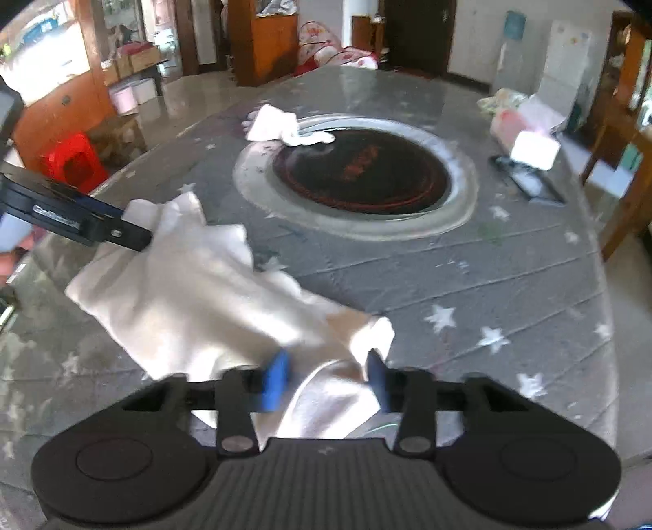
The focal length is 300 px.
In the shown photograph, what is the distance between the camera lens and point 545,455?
4.4cm

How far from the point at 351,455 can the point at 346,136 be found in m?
0.45

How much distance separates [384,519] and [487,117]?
72.6 cm

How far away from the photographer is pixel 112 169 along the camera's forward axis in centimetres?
150.0

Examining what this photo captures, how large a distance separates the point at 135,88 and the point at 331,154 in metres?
3.86

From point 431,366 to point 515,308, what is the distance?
0.10 metres

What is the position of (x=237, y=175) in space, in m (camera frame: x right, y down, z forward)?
(-0.110, -0.133, 0.349)

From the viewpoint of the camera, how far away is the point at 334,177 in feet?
1.14

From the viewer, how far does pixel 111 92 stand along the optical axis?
2.38 meters

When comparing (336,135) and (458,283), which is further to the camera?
(336,135)

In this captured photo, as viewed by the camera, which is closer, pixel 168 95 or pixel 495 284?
pixel 495 284

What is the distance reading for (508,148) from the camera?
0.40 m

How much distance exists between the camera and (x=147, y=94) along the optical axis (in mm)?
2769

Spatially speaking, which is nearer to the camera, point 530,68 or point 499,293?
point 499,293

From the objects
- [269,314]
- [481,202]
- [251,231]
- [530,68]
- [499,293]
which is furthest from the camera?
[530,68]

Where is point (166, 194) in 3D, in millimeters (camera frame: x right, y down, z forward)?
(-198, -109, 329)

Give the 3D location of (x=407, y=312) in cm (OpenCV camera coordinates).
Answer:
(6.2, 2.4, 22.6)

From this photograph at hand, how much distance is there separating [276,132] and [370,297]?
0.29 m

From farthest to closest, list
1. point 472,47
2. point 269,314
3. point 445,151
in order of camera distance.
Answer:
1. point 472,47
2. point 445,151
3. point 269,314

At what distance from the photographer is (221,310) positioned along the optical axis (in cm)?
16.3

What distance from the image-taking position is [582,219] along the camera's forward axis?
315mm

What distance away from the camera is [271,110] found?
0.38 m

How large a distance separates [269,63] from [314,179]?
130.76 inches
